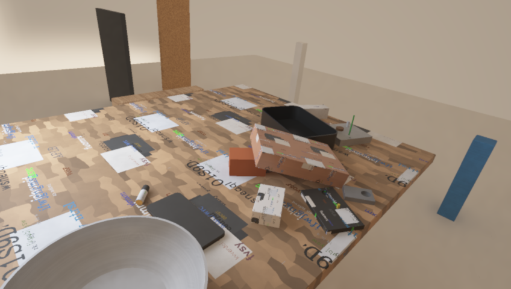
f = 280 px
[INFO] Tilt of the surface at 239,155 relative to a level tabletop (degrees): 0
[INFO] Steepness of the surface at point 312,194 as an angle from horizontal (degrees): 0
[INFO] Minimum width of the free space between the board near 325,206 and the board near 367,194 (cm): 1
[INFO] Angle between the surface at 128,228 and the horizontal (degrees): 63
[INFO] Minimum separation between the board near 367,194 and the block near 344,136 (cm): 23
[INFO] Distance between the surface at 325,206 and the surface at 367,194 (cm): 13
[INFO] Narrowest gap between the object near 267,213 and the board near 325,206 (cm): 4
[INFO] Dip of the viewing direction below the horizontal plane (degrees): 27
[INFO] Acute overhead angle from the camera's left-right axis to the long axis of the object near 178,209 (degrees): 44
